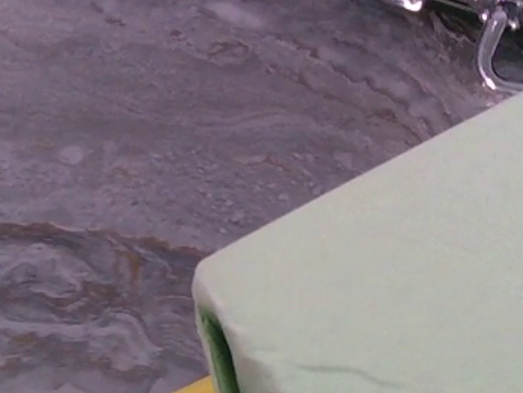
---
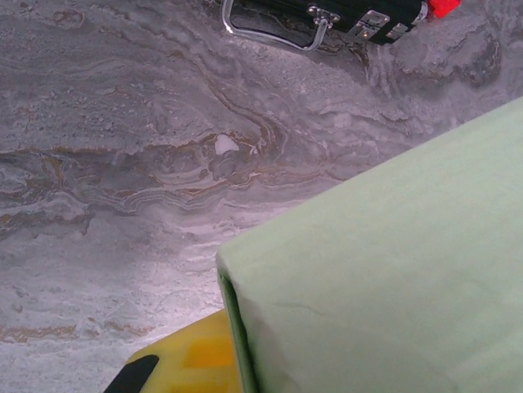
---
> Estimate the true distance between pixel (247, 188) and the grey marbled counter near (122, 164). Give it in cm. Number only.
10.7
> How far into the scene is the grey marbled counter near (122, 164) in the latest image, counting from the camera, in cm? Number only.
26.5
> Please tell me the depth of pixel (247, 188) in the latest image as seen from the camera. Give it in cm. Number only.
30.0
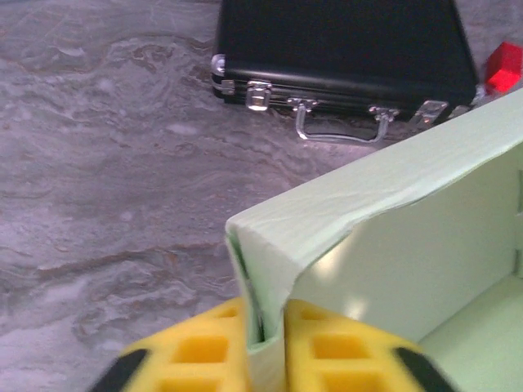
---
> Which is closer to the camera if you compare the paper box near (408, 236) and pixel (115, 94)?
paper box near (408, 236)
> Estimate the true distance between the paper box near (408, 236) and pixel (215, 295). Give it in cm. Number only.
20.4
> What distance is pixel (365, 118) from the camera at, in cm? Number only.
38.6
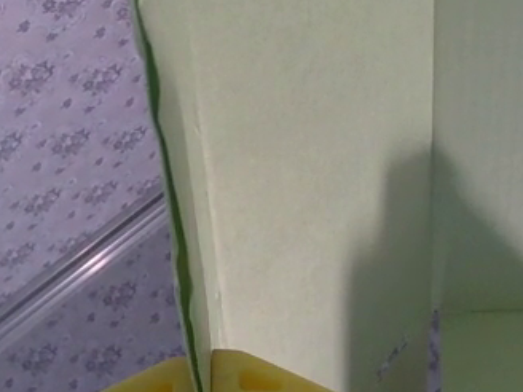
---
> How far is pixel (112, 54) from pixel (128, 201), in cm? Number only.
25.7
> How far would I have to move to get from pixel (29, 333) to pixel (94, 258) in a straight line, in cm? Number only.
13.0
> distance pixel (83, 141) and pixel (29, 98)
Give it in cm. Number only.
11.0
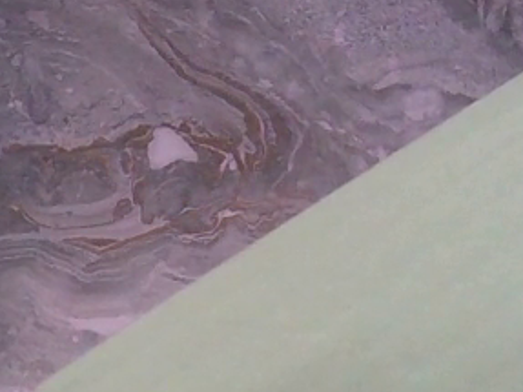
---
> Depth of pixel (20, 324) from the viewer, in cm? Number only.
26.5
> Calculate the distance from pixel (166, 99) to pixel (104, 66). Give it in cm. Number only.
3.0
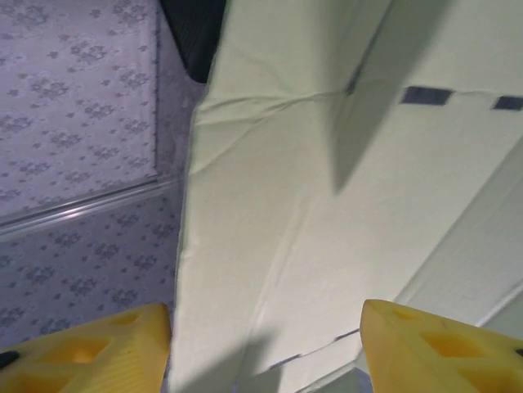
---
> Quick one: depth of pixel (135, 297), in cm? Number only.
67.2
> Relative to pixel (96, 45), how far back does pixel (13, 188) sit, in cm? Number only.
13.6
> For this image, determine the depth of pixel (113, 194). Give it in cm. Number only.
76.5
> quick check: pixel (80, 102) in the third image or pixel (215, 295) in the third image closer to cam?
pixel (215, 295) in the third image
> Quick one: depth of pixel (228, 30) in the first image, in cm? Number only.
31.2
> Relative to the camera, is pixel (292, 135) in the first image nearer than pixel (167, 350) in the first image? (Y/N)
N
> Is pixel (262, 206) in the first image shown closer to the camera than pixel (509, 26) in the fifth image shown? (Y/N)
Y
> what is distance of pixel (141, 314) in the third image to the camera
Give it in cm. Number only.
27.9
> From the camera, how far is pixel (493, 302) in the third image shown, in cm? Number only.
15.3
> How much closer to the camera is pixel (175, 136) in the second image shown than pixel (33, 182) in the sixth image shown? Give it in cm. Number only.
34.6
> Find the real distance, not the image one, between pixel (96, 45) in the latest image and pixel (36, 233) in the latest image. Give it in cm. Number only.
44.6
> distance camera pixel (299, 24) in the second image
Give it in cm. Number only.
34.7
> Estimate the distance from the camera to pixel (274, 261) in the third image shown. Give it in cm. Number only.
6.1
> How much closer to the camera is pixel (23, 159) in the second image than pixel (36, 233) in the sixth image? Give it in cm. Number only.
44.9
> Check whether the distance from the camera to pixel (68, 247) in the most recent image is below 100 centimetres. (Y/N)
Y
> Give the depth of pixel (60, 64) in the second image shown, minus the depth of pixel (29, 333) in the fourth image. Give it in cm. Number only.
-55.6
